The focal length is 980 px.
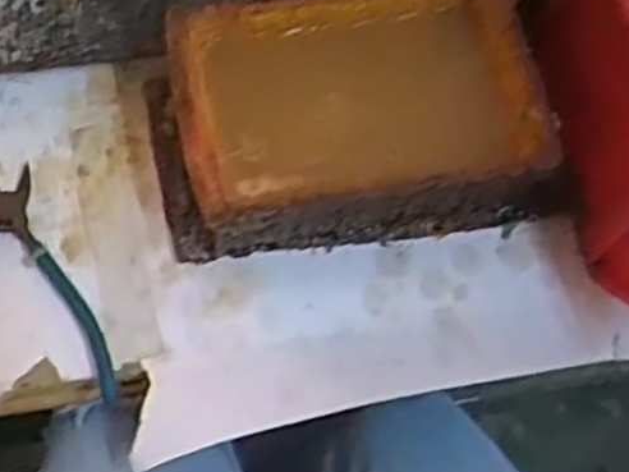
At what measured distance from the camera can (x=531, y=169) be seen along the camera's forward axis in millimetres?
559

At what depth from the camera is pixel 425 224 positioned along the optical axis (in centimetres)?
59.3

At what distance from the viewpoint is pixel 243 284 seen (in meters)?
0.57

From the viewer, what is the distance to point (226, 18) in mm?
551

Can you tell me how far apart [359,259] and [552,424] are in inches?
43.62

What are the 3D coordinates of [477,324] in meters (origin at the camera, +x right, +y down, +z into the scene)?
(0.095, 0.051, 0.583)

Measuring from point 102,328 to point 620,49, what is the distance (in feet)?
1.04

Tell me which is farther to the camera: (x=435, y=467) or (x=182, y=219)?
(x=435, y=467)

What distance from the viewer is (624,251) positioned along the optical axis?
568mm

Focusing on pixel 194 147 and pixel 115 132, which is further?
pixel 115 132

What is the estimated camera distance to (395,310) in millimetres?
576

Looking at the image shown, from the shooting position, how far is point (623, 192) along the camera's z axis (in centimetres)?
55.0

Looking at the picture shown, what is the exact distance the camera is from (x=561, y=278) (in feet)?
2.00

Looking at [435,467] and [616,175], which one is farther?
[435,467]

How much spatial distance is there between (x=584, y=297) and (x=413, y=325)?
4.43 inches

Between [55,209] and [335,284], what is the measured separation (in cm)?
17.1

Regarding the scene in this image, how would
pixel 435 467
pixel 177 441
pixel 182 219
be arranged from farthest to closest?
1. pixel 435 467
2. pixel 182 219
3. pixel 177 441

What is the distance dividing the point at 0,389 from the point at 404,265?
24.3 centimetres

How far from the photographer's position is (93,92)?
1.975ft

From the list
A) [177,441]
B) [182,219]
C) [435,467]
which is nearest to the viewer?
[177,441]

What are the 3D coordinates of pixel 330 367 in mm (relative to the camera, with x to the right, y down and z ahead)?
(9, 73, 549)

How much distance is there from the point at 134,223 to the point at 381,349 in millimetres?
161

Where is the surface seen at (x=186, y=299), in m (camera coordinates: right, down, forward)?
(-0.074, 0.037, 0.562)
